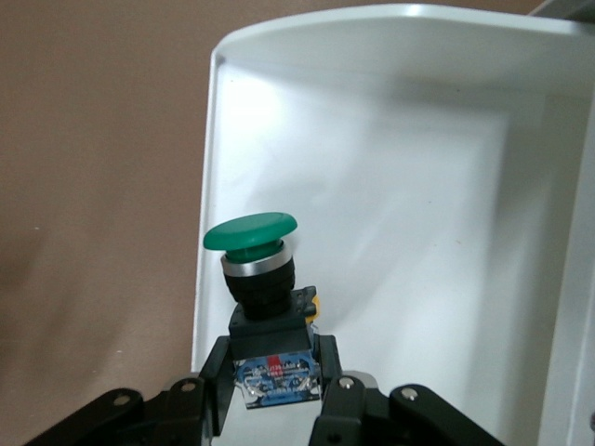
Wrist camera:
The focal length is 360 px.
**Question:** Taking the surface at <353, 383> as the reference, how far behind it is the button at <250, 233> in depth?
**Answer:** about 2.7 cm

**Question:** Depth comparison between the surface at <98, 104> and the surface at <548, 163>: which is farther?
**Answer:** the surface at <98, 104>

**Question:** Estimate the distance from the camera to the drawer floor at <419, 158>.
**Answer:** about 22.2 cm

